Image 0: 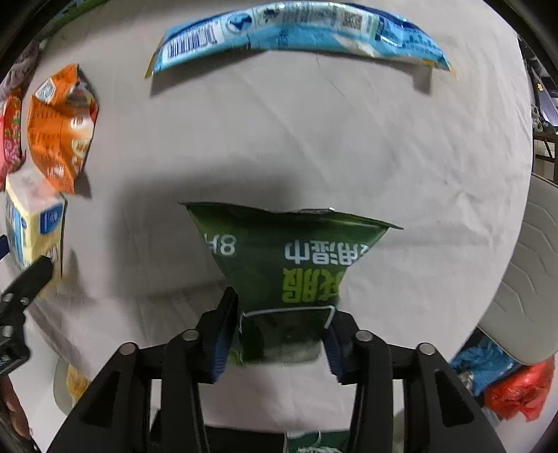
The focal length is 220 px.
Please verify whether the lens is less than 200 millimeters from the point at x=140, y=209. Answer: Yep.
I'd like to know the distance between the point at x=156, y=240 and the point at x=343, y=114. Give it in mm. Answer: 142 millimeters.
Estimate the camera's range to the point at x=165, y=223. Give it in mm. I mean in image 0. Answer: 125 millimeters.
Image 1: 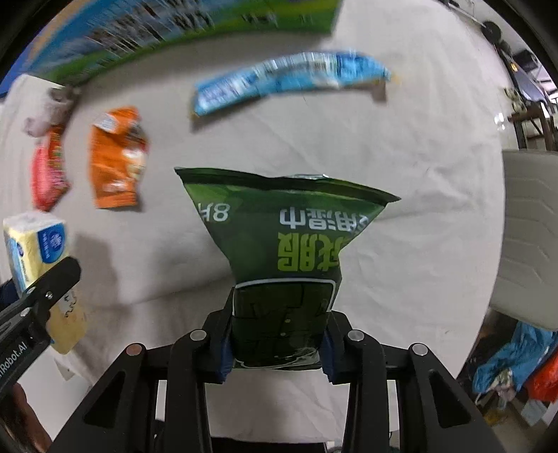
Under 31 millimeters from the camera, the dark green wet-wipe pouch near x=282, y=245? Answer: Nope.
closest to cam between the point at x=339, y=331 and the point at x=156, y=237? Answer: The point at x=339, y=331.
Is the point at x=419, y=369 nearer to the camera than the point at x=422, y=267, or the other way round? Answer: The point at x=419, y=369.
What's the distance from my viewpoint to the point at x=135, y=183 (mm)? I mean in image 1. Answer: 153 millimeters.
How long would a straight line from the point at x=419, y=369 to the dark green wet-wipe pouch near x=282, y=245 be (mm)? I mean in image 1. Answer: 67 millimeters.
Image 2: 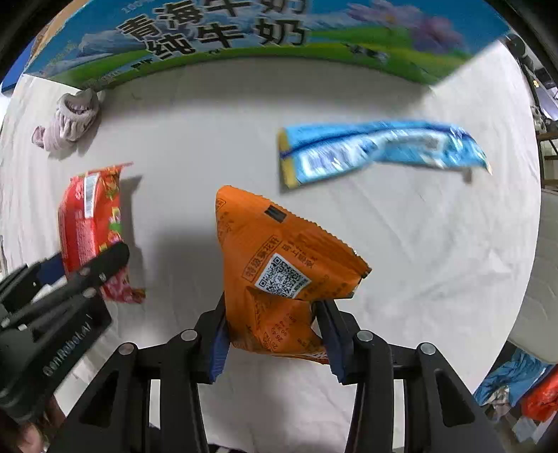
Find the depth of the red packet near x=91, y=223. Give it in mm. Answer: 111 millimeters.
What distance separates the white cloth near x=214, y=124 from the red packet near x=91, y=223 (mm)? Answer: 111 millimeters.
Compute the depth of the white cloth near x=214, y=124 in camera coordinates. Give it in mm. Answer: 136 millimeters.
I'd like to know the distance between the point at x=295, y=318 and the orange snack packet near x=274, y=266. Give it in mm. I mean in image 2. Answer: 30 millimeters.
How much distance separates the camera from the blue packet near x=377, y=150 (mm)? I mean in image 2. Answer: 132 millimeters.
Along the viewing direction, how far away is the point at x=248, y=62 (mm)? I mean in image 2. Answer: 130 millimeters.
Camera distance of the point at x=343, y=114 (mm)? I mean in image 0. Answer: 120 millimeters.
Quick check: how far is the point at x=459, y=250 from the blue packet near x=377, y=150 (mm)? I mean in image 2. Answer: 106 millimeters.
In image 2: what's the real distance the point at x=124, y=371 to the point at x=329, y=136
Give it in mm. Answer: 160 millimeters.
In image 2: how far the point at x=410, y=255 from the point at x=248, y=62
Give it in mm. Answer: 185 millimeters.
